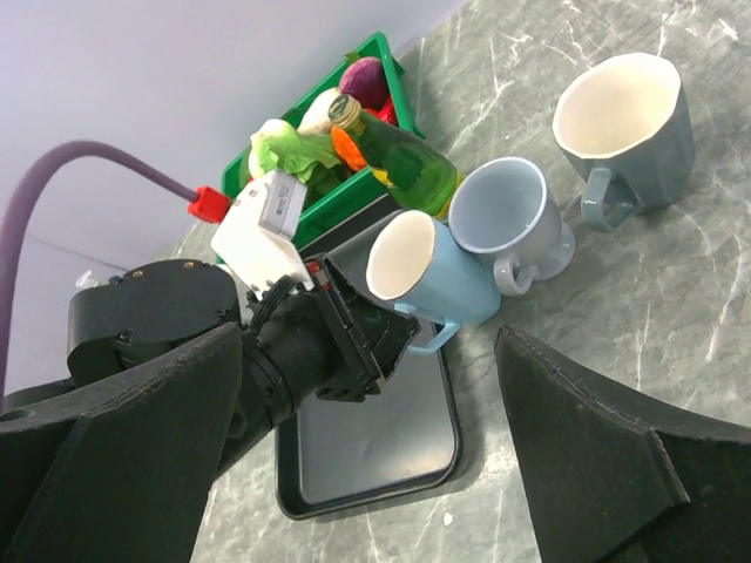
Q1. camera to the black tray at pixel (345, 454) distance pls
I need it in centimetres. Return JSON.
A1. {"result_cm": 49.7}

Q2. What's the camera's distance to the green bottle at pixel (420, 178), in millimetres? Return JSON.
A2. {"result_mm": 452}

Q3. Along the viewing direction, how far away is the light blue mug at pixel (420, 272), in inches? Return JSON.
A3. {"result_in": 14.9}

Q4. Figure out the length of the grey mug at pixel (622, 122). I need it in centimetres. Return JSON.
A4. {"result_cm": 12.2}

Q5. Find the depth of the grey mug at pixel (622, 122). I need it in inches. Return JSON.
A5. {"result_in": 13.8}

